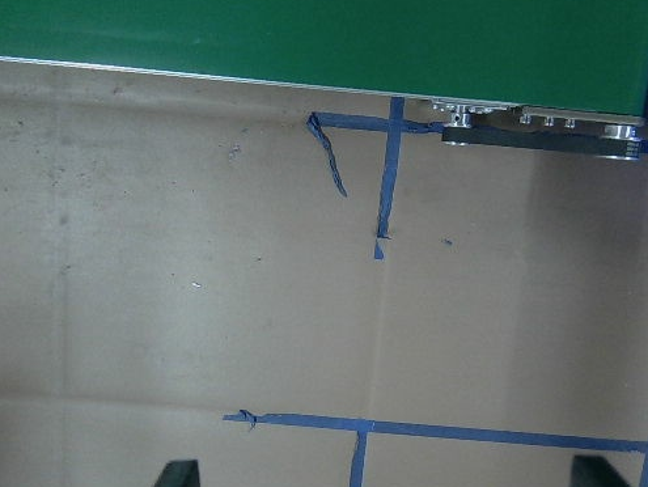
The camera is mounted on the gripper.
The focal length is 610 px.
Q1. So how far is the surface at [115, 445] from the surface at [115, 164]?
a: 0.123 metres
b: 0.229 metres
A1. b

Q2. Estimate depth: the surface at [156, 321].
a: 0.482 metres
b: 0.326 metres
A2. a

Q3. How much distance separates the camera from the surface at [49, 234]?
a: 0.297 metres
b: 0.750 metres
c: 0.472 metres
A3. c

